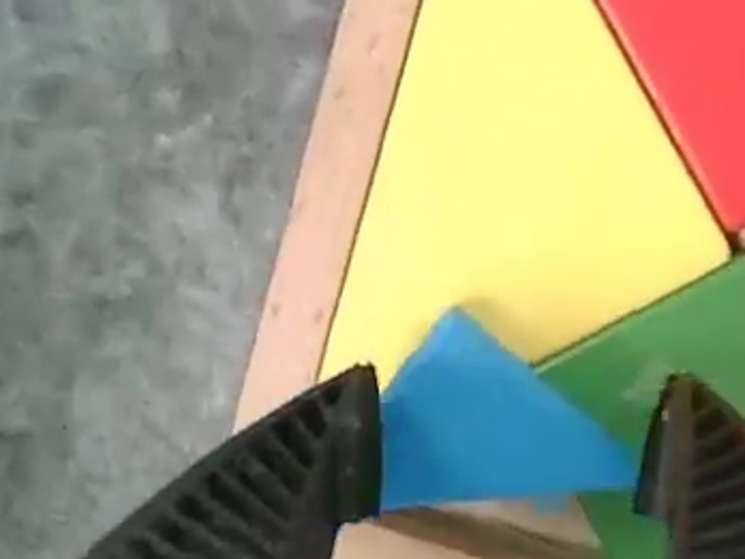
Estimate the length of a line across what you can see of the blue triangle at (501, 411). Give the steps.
Physical size ≈ 2.2 cm
Opposite edges: (496, 338), (508, 500)
Size in the image = √((508 − 496)² + (500 − 338)²) = 162 px
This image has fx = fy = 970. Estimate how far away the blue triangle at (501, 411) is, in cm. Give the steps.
Depth = focal length × physical size / size in the image = 970 × 2.2 / 162 = 13.2 cm
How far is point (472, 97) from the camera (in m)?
0.13
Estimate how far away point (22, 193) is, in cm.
14.7
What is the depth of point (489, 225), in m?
0.13
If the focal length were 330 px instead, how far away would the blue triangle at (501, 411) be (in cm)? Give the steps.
Depth = focal length × physical size / size in the image = 330 × 2.2 / 162 = 4.5 cm
